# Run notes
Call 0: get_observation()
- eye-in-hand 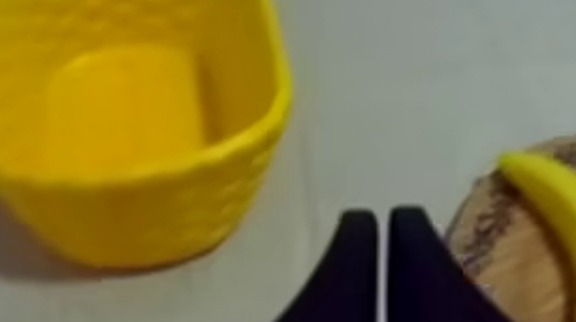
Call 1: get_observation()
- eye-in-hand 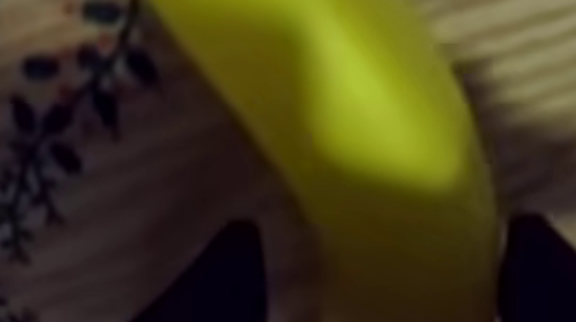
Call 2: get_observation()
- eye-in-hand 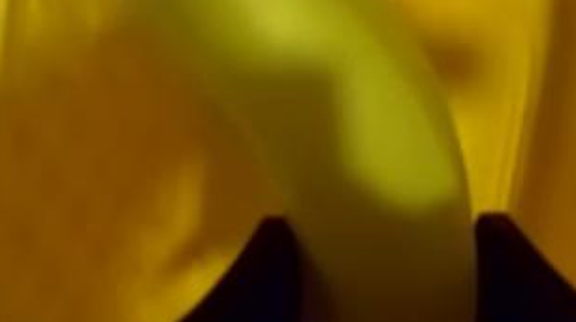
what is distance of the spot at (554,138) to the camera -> Estimated at 23.1 cm.
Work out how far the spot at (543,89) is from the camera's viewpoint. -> 23.2 cm or so.
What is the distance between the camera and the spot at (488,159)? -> It's 24.3 cm away.
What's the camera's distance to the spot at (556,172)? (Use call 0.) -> It's about 47.9 cm away.
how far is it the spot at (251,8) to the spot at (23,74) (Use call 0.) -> About 17.1 cm.
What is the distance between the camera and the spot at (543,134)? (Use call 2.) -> Somewhere near 23.3 cm.
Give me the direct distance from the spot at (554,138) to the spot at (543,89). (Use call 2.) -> 1.7 cm
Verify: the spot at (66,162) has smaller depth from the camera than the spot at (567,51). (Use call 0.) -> yes
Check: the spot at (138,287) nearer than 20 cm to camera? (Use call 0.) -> no
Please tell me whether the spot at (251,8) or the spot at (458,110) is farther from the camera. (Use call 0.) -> The spot at (458,110) sits farther back.
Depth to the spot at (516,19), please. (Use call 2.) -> Roughly 23.0 cm.
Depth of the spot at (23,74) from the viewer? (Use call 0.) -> 49.6 cm, roughly.
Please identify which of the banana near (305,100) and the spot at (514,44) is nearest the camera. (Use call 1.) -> The banana near (305,100) sits closer.
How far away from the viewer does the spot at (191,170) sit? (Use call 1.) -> I'd say 14.6 cm.
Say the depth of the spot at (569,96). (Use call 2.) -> I'd say 22.5 cm.
